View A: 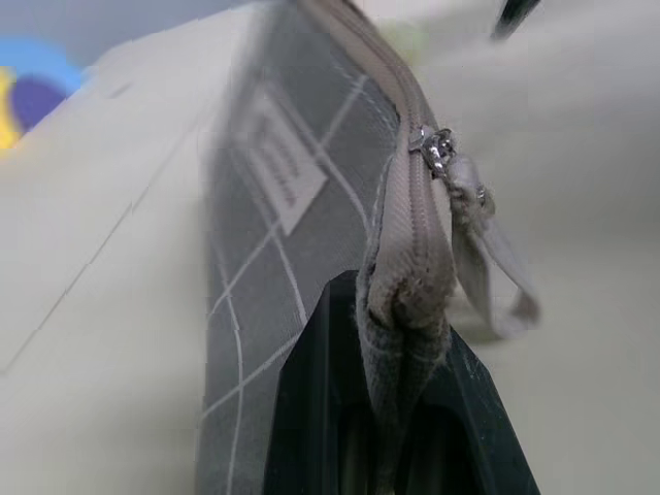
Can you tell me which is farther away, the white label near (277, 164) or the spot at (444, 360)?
white label near (277, 164)
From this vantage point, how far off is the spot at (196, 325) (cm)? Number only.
17.0
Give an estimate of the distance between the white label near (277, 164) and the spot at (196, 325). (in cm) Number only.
7.5
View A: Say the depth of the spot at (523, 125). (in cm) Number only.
20.0
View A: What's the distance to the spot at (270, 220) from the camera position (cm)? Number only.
16.3
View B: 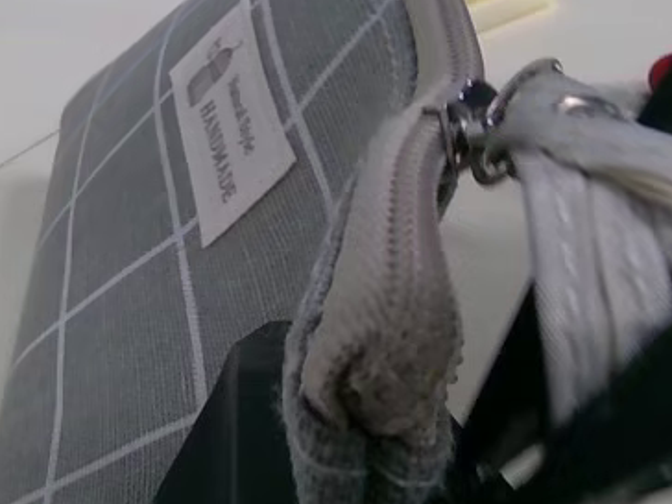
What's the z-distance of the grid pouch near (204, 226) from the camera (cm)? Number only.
13.3
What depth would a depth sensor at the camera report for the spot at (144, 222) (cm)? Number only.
14.9
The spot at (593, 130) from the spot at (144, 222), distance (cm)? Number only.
9.8
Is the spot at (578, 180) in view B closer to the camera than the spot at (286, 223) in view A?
yep
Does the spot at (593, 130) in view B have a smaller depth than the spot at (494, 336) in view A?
yep
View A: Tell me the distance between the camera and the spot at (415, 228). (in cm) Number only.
6.9
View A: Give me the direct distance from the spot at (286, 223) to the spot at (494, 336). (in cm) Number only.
8.1
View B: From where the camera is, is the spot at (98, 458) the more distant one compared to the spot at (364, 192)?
yep
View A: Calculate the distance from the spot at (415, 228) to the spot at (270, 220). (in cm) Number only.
10.2
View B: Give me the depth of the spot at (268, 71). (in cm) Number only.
14.4
